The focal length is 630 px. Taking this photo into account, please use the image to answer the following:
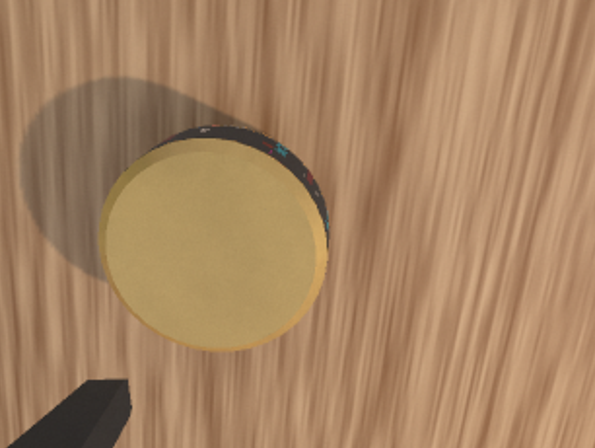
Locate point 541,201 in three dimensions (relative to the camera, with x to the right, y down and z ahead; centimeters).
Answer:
(10.2, -0.9, 25.4)

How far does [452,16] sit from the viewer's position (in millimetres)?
235

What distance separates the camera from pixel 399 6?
0.773 ft

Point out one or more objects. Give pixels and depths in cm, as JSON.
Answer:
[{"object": "can", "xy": [216, 238], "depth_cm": 23.3}]

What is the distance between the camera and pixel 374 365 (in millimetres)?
285

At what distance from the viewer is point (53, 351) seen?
0.965 feet

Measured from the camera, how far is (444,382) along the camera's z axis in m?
0.285

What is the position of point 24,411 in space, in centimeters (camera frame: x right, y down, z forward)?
(-12.7, 8.8, 30.6)

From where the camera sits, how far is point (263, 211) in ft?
0.748

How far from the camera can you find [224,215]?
0.754 feet

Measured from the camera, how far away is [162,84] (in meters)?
0.252
